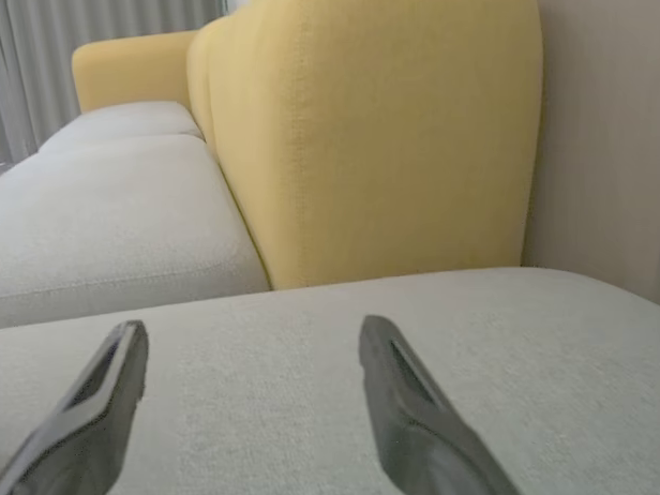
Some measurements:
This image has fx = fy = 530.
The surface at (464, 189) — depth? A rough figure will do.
Estimated at 64 cm.

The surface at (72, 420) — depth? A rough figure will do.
Estimated at 8 cm.

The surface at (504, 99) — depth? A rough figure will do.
Estimated at 62 cm.

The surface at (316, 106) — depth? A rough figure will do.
Estimated at 57 cm.

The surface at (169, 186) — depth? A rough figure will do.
Estimated at 91 cm.

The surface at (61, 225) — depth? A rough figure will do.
Estimated at 72 cm.

